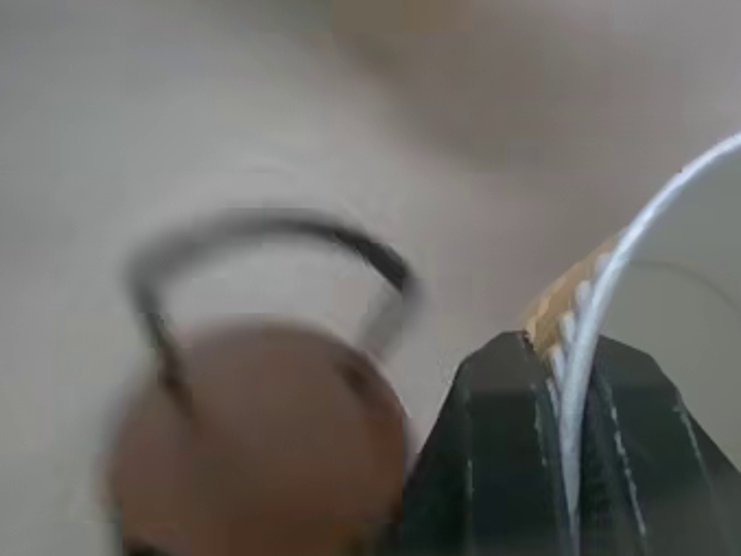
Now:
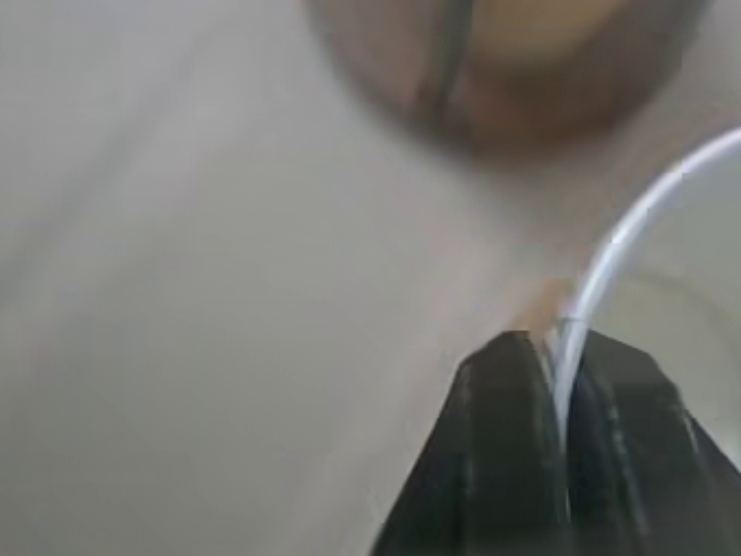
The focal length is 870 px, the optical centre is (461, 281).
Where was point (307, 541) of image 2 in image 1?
out of view
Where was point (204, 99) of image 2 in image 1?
out of view
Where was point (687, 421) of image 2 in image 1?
on the gripper
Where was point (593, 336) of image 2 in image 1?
on the gripper
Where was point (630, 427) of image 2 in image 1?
on the gripper
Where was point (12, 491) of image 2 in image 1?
out of view
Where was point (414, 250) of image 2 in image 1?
out of view
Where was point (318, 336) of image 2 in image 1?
out of view
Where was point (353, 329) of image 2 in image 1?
out of view
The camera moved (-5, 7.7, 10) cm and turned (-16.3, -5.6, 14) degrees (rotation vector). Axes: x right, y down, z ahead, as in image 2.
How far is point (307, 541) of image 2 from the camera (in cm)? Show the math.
Match in image 1: out of view, so can't triangulate
Depth ≈ 19.1 cm
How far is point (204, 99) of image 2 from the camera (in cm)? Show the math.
Match in image 1: out of view, so can't triangulate
Depth ≈ 19.5 cm
